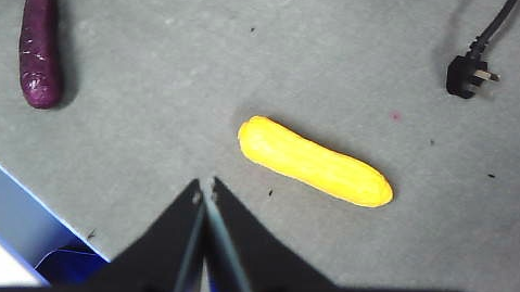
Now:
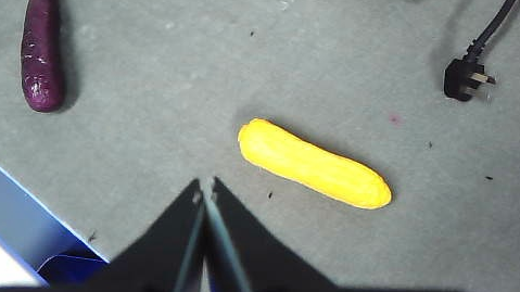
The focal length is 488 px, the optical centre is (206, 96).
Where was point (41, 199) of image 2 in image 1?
[40, 196]
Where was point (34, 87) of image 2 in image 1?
[32, 84]
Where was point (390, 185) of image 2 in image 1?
[391, 183]
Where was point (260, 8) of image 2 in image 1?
[260, 3]
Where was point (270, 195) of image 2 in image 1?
[271, 193]
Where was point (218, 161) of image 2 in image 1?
[218, 158]
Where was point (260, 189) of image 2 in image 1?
[260, 187]
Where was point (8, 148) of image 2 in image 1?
[6, 145]
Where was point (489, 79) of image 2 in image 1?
[492, 76]
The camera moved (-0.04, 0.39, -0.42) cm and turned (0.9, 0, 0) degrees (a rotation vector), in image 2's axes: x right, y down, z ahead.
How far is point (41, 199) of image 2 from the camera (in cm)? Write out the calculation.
Match in image 1: (40, 196)
Lens distortion: small
With the camera's turn undone = (40, 196) rotated by (-0.9, 0, 0) degrees = (39, 204)
Disparity in y = 204 - 199 = 5 px, too small to triangulate
Depth ≈ 45.0 cm
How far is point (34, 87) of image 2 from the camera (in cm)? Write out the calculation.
Match in image 1: (32, 84)
Lens distortion: small
With the camera's turn undone = (32, 84) rotated by (-0.9, 0, 0) degrees = (32, 92)
Disparity in y = 92 - 87 = 5 px, too small to triangulate
Depth ≈ 45.8 cm
